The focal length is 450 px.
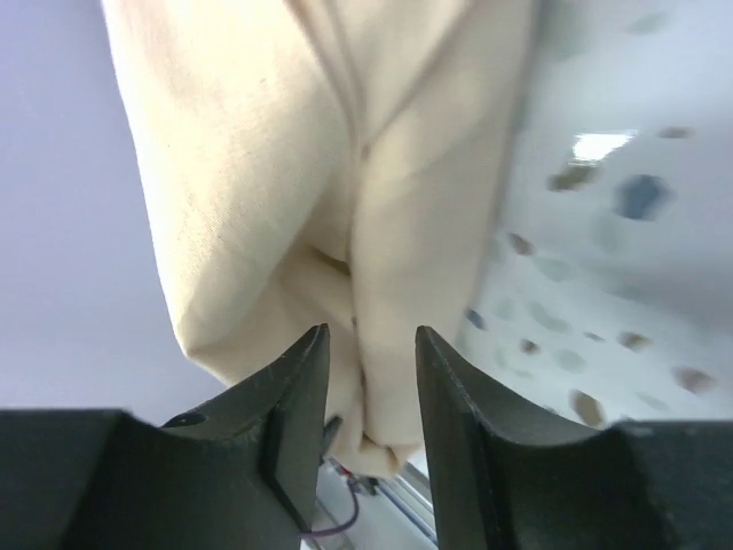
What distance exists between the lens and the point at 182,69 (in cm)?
10.9

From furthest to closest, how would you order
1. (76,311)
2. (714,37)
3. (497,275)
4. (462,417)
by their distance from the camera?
(76,311) > (497,275) > (714,37) > (462,417)

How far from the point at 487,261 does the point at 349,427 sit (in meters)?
0.114

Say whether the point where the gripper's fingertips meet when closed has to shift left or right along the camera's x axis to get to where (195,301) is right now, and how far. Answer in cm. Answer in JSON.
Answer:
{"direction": "left", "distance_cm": 5.3}

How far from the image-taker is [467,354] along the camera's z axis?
24.4 centimetres

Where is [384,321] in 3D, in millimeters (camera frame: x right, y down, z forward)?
(4, 17, 196)

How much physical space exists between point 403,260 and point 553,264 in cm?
5.6

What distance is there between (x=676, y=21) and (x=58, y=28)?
662 mm

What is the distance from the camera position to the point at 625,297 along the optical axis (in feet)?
0.492

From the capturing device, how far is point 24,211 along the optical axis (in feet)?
1.827

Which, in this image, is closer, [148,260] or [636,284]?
[636,284]

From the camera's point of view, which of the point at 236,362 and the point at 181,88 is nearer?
the point at 181,88

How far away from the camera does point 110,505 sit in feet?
0.115

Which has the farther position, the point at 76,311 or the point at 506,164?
the point at 76,311

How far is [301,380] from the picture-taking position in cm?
10.0

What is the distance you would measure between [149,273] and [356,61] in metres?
0.651

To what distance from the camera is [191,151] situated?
11.6cm

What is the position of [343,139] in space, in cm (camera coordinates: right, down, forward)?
(-0.8, -3.7, 11.5)

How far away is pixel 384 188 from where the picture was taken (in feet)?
0.463

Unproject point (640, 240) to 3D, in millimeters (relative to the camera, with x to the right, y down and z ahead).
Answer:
(81, -13, 136)

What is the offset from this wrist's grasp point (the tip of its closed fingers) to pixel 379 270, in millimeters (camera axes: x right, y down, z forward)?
(3, -22, 23)

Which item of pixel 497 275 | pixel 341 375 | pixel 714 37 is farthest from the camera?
pixel 341 375

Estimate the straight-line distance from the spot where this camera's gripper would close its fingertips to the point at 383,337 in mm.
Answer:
54

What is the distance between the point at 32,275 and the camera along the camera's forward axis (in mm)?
580

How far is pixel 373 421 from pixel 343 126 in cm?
17.5

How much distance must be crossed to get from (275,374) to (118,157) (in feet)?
2.047

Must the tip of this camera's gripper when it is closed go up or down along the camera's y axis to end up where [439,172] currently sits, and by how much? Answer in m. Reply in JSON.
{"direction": "up", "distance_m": 0.052}
